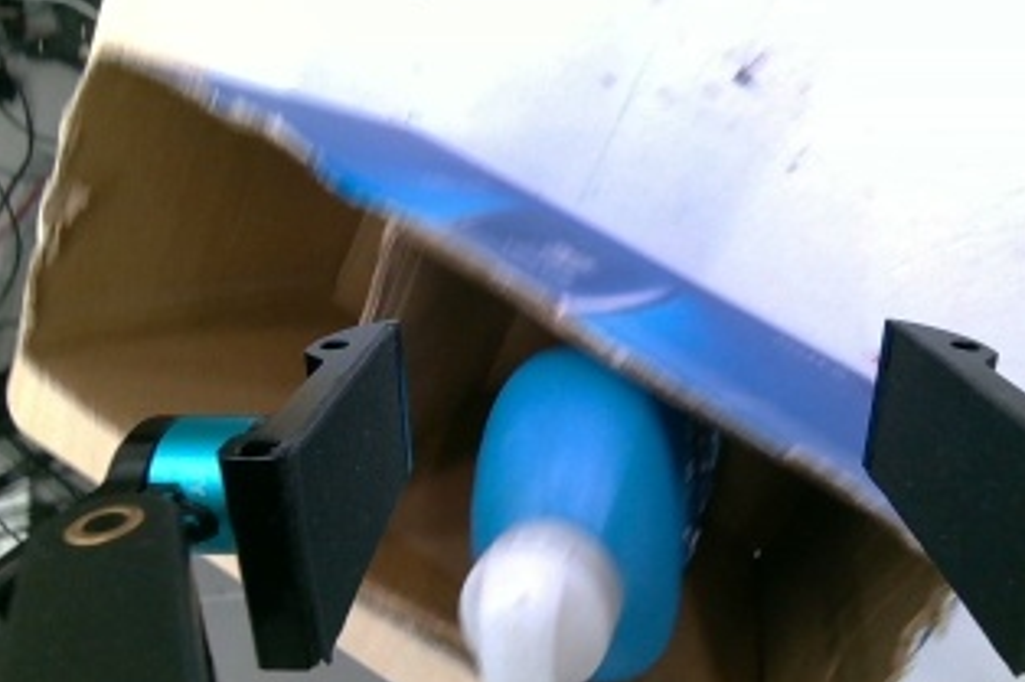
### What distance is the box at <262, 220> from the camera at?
28.3 cm.

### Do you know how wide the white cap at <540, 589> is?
3.5 cm.

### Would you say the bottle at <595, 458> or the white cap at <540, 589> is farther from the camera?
The bottle.

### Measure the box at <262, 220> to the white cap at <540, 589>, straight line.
21.0 cm.

